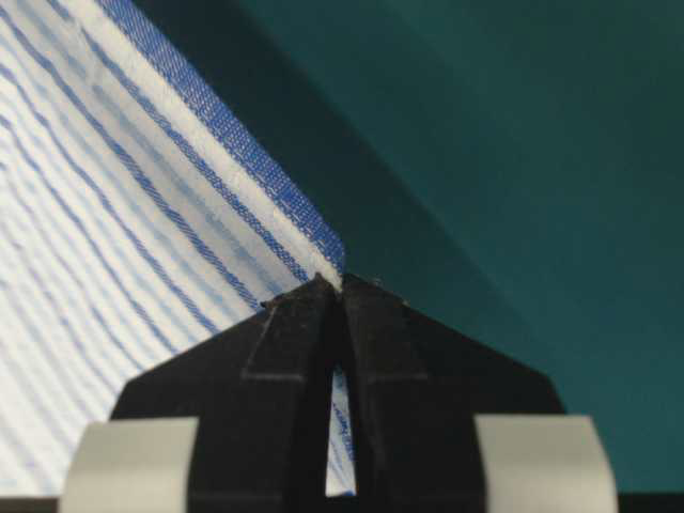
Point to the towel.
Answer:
(108, 214)

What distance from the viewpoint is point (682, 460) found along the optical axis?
0.223 m
